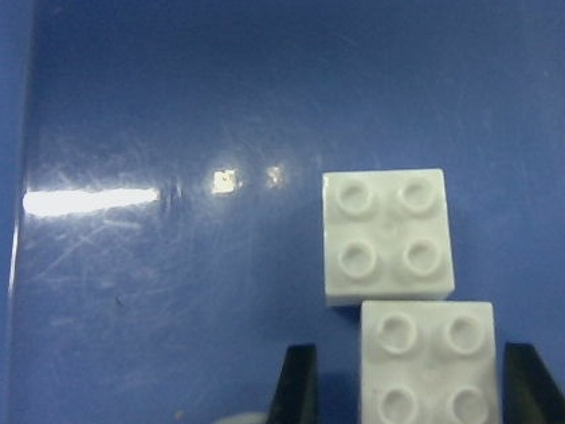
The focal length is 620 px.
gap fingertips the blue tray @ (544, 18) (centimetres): 12.3
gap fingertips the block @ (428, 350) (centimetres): 1.9
